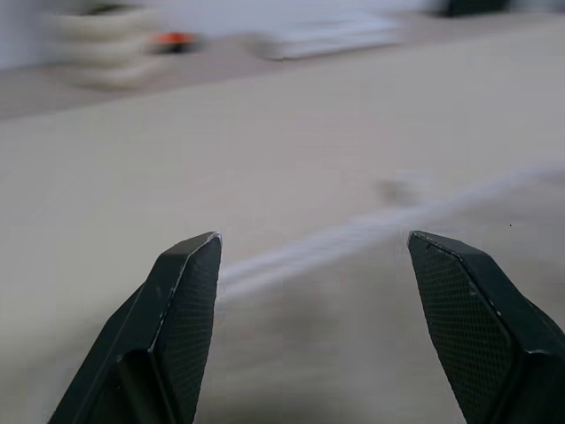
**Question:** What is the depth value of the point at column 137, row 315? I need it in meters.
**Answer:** 0.063 meters

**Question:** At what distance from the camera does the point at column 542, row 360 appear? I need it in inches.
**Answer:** 2.2 inches

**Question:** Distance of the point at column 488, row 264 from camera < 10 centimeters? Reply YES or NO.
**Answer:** YES

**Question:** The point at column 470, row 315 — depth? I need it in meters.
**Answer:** 0.070 meters

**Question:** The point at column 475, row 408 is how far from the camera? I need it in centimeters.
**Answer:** 6.8 centimeters

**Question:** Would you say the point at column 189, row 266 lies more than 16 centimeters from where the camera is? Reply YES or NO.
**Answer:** NO

